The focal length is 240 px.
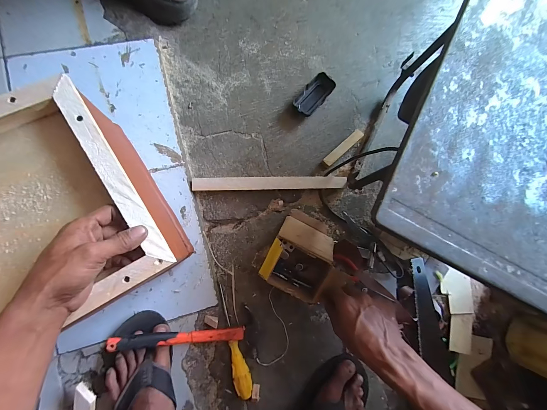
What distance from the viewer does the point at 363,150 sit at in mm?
542

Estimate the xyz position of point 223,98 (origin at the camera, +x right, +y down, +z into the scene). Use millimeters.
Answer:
(-115, -244, 542)

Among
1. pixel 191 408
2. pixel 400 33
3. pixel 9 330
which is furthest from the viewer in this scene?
pixel 400 33

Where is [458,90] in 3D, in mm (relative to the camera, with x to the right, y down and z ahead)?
(245, -152, 316)

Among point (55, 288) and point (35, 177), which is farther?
point (35, 177)

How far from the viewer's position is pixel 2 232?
1.014 feet

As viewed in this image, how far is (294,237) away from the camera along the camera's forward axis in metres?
0.458

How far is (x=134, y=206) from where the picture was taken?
1.018 feet

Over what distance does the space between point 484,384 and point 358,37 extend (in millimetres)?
848

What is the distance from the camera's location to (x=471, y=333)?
51.0 centimetres

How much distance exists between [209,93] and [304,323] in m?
0.547

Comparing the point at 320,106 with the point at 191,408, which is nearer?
the point at 191,408

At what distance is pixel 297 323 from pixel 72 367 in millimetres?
421

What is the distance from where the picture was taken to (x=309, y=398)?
47.1cm

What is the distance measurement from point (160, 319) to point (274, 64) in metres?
0.602

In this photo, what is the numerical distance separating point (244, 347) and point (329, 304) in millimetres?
207

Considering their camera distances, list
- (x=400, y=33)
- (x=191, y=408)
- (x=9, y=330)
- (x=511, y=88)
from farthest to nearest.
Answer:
(x=400, y=33) > (x=191, y=408) > (x=511, y=88) > (x=9, y=330)

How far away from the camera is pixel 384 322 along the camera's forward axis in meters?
0.337

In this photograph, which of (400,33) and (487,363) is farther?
(400,33)

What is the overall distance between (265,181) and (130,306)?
357 mm

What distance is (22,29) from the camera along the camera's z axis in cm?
51.0

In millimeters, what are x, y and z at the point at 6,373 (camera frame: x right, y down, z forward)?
(-239, 150, 212)

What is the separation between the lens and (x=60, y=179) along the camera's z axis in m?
0.330
